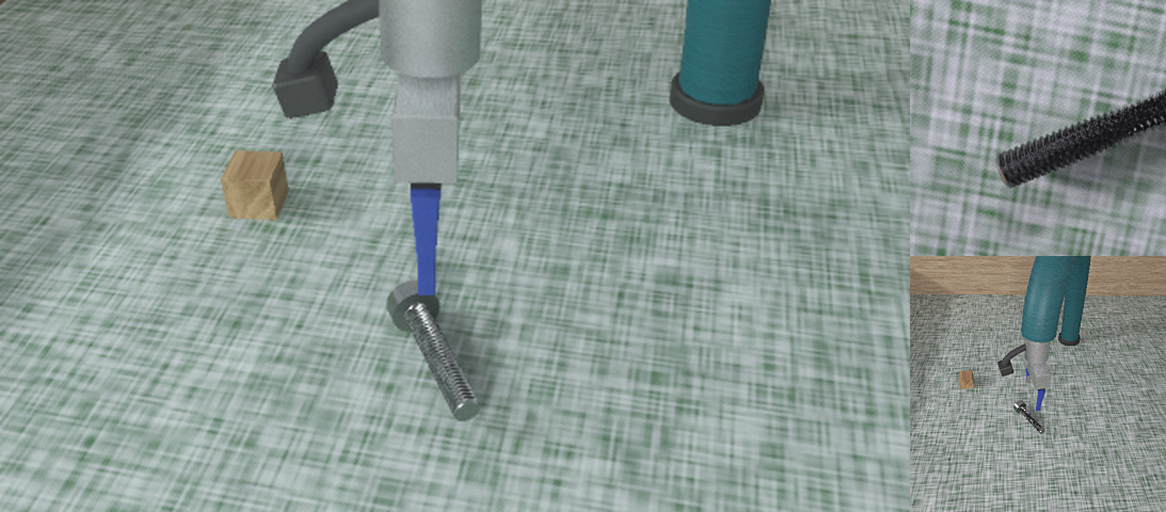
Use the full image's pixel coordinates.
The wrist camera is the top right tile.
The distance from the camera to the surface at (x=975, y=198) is 25.9 cm.
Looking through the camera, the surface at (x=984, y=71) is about 23.8 cm away.
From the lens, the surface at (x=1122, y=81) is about 23.0 cm away.
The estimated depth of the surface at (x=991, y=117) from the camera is 24.4 cm.
